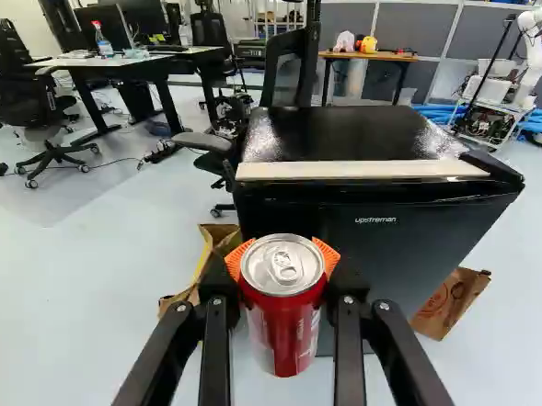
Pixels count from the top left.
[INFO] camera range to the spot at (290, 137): 48.8 centimeters
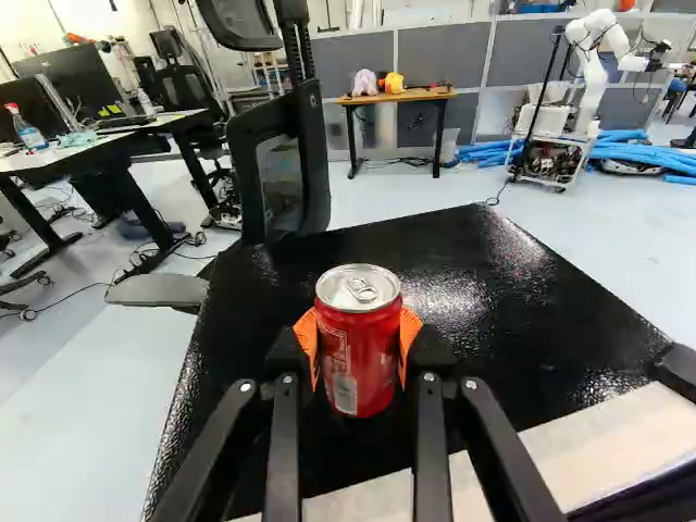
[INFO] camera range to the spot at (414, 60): 235.4 centimeters
